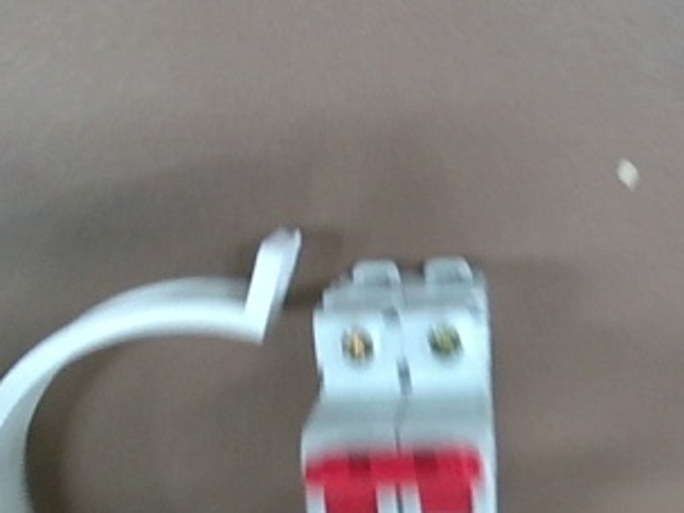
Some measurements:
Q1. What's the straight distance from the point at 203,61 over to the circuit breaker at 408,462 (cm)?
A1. I'd say 10.9 centimeters.

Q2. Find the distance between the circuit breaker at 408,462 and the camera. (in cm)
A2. About 15.6 centimeters.

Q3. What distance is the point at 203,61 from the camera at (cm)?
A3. Close to 21.3 centimeters.

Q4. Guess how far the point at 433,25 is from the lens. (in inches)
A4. The point at 433,25 sits about 8.0 inches away.

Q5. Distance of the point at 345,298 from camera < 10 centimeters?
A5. Nope.

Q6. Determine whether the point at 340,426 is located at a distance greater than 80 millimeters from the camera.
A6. Yep.

